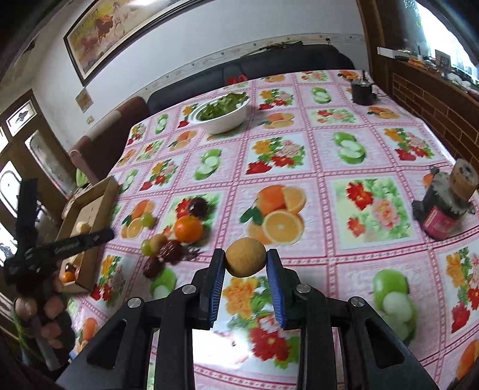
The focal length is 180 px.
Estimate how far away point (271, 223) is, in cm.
21.0
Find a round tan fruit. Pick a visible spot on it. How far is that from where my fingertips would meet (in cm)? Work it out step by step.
Where the fingertips would meet: pixel (245, 257), depth ≈ 12.9 cm
Round tan fruit: pixel (245, 260), depth ≈ 11.0 cm
Forward = object depth − fingertip depth = 11.0 − 12.9 = -1.9 cm
Right of the fingertips ≈ 0.0 cm
Down from the fingertips ≈ -0.3 cm
Total distance = √(forward² + right² + down²) = √((-1.9)² + 0.0² + (-0.3)²) = 1.9 cm
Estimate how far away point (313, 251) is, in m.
0.173
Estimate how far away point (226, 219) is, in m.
0.235
